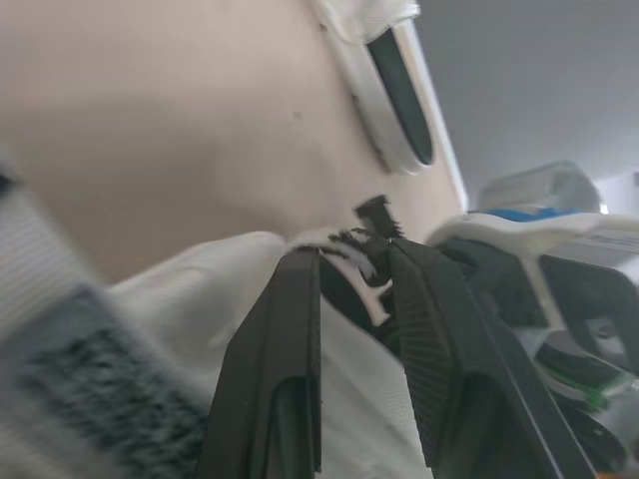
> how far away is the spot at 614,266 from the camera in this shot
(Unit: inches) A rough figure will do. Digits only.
5
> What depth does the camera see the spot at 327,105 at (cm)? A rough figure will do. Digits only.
23
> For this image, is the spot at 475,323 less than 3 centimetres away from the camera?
No
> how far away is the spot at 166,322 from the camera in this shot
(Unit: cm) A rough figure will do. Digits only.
7
